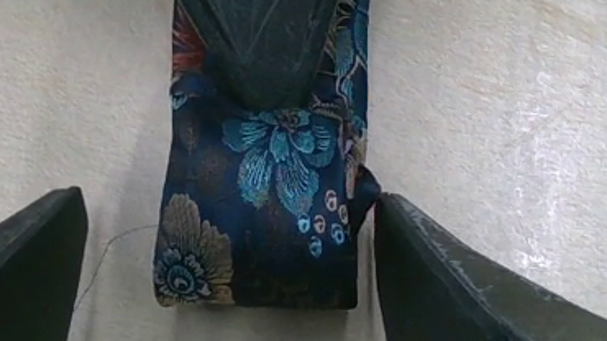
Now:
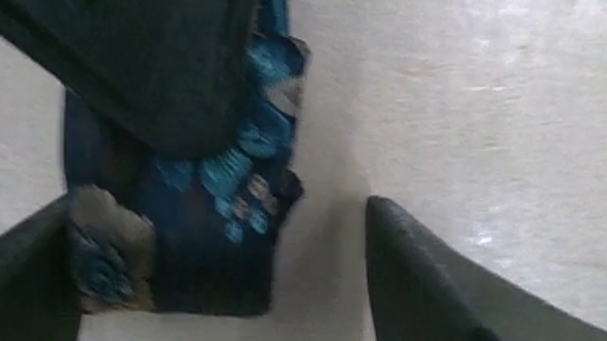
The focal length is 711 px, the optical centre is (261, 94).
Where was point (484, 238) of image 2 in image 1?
[540, 257]
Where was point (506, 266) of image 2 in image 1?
[562, 291]
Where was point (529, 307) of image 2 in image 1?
on the gripper
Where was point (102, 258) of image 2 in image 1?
moved
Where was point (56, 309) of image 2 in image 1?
on the gripper
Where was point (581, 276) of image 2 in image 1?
out of view
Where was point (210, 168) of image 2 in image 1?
moved
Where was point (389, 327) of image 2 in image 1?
on the gripper
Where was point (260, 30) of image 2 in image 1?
moved
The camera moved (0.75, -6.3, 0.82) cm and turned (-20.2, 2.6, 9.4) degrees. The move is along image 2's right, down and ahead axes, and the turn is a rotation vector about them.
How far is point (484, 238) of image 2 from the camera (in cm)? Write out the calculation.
Same point in image 1: (540, 257)
Lens distortion: small
With the camera's turn undone = (540, 257) rotated by (20.2, -2.6, -9.4) degrees = (503, -41)
Parallax in y = -41 - 238 = -279 px
Pixels from centre = -41 - 94 = -135 px
Depth = (focal length * move down - pixels from centre * move ahead) / parallax = (711 * (-6.3) - (-135) * 0.82) / (-279) = (-4479.3 - (-110.7)) / (-279) = -4368.6 / (-279) = 15.7 cm
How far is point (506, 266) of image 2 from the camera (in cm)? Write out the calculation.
Same point in image 1: (562, 291)
Lens distortion: small
With the camera's turn undone = (562, 291) rotated by (20.2, -2.6, -9.4) degrees = (525, -12)
Parallax in y = -12 - 266 = -278 px
Pixels from centre = -12 - 94 = -106 px
Depth = (focal length * move down - pixels from centre * move ahead) / parallax = (711 * (-6.3) - (-106) * 0.82) / (-278) = (-4479.3 - (-86.92)) / (-278) = -4392.38 / (-278) = 15.8 cm
